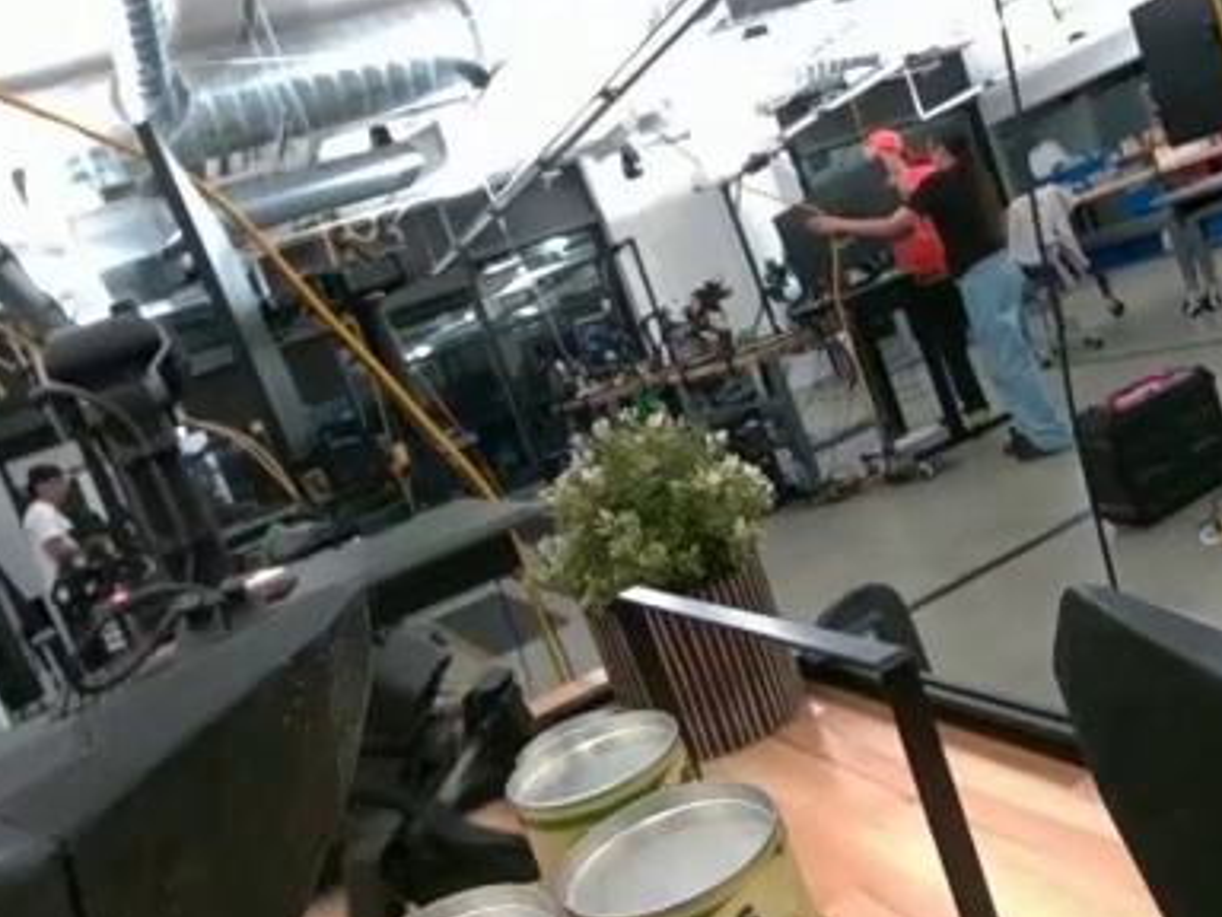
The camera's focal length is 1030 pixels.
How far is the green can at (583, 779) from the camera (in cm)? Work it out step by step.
Actual size ≈ 6.9 cm
Opposite edges: (522, 825), (672, 716)
Size in pixels = √((672 - 522)² + (825 - 716)²) = 185 px
Depth = focal length · actual size / size in pixels = 1030 · 6.9 / 185 = 38.4 cm
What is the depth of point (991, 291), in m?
4.185
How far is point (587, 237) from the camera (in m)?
5.058
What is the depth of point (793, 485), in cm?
482.3
